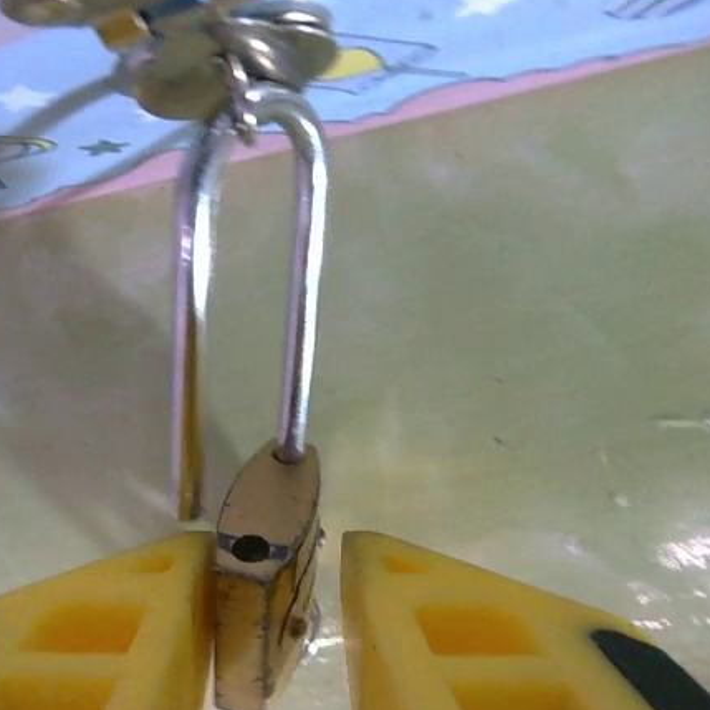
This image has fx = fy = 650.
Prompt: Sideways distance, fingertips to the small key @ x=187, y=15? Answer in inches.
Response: left by 0.3

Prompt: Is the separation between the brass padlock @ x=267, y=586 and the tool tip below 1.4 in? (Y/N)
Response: Y.

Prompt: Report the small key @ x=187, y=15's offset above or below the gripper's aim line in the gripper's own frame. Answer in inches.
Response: up by 2.7

